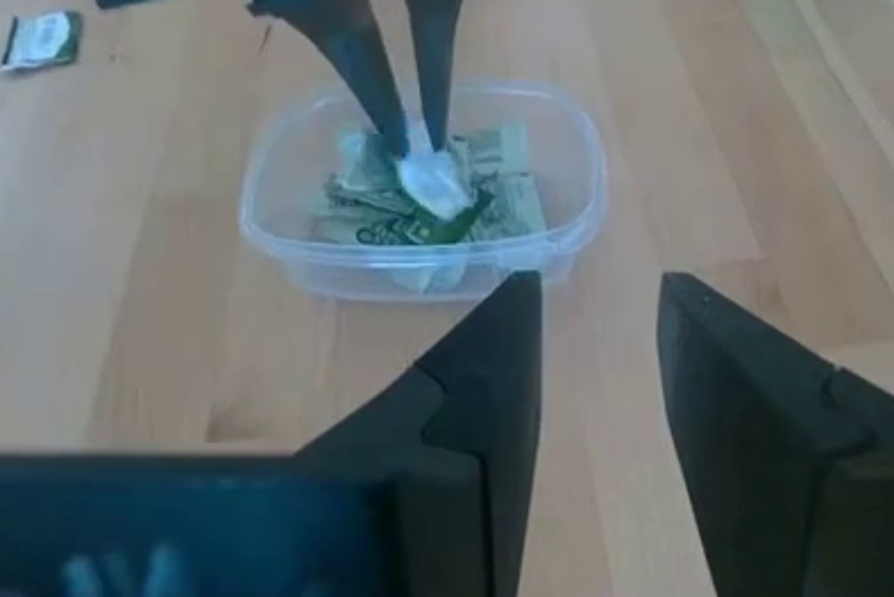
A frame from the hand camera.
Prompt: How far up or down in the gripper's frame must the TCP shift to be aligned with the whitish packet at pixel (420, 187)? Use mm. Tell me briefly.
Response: You'd move 48 mm down.

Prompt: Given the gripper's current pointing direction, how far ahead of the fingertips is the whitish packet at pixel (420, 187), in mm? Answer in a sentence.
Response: The approach-axis offset between the TCP and the whitish packet at pixel (420, 187) is 190 mm.

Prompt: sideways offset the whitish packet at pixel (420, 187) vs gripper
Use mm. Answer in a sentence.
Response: To be in line with the whitish packet at pixel (420, 187), the fingertips should slide 55 mm left.

